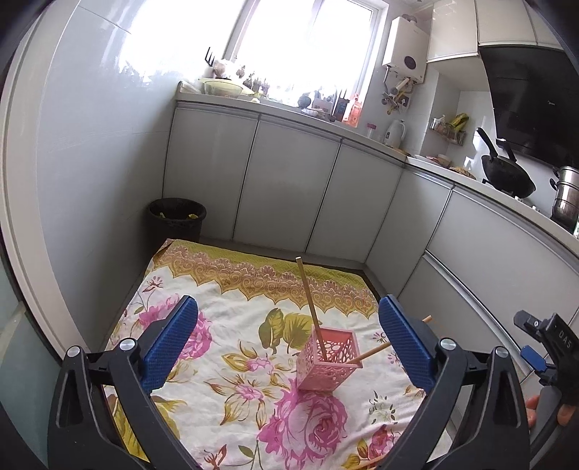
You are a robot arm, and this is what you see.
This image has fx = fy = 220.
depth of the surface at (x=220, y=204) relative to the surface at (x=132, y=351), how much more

approximately 989 millimeters

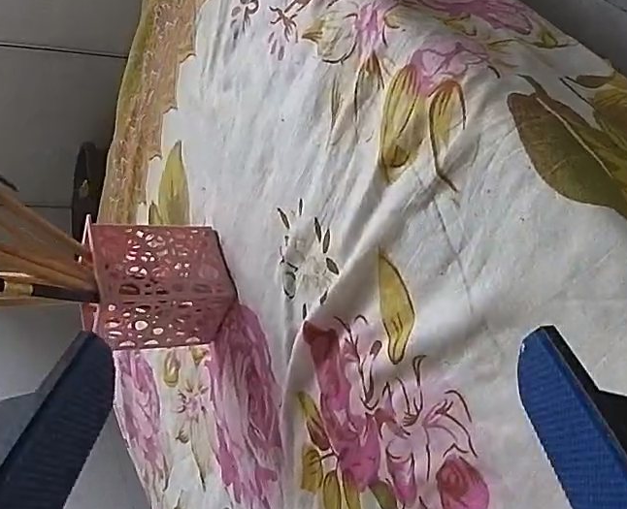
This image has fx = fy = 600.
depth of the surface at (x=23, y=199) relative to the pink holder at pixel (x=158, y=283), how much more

approximately 879 millimeters

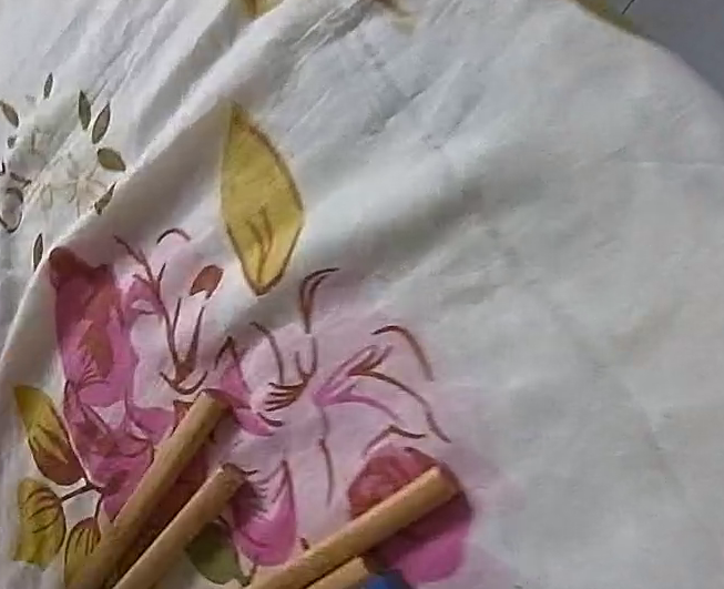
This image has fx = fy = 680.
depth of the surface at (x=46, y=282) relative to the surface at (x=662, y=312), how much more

approximately 61 millimeters

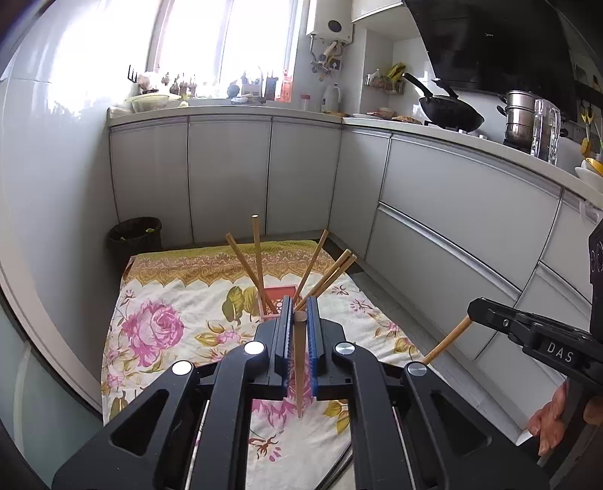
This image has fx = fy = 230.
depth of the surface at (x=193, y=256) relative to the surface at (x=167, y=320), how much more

approximately 209 millimeters

